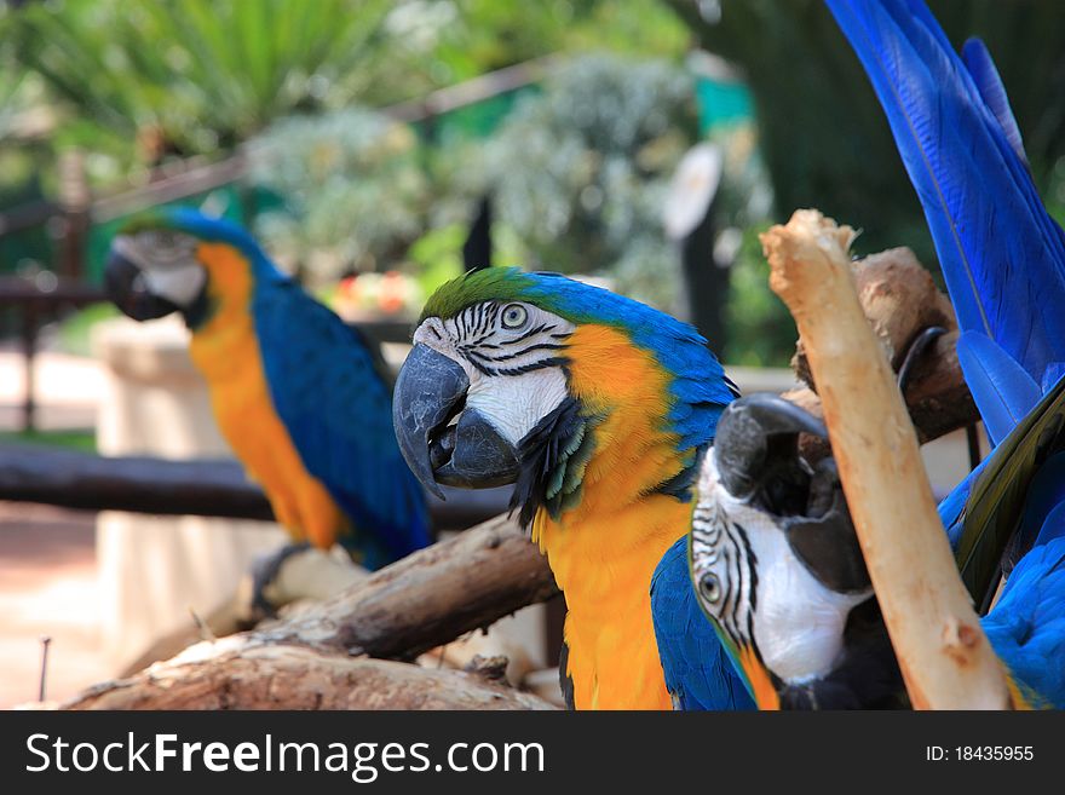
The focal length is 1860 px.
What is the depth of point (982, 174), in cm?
107.2
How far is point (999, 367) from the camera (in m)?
1.073
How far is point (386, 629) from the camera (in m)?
1.331
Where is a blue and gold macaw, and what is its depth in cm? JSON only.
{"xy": [582, 464], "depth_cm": 104.9}
